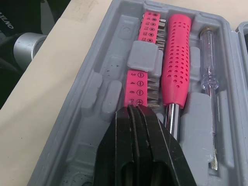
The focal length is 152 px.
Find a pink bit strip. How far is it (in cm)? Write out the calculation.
Pixel: (137, 91)
Edges: (126, 88), (147, 88)
Size in the image = 147 - 126 = 21 px
Actual size ≈ 1.5 cm
Distance = focal length * actual size / size in the image = 152 * 1.5 / 21 = 10.9 cm
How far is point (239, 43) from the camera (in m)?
0.142
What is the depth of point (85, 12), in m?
0.169
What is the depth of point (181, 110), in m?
0.108
